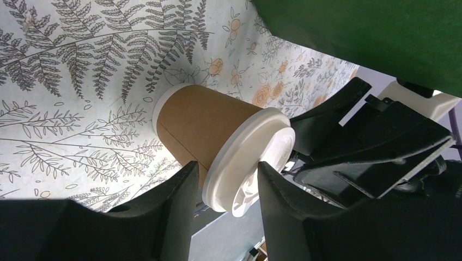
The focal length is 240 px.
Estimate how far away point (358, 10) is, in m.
0.15
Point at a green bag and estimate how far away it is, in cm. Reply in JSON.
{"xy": [395, 36], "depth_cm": 15.2}
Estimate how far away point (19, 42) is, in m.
0.12
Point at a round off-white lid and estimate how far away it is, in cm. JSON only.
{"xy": [260, 141], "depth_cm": 14.6}
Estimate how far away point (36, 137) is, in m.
0.14
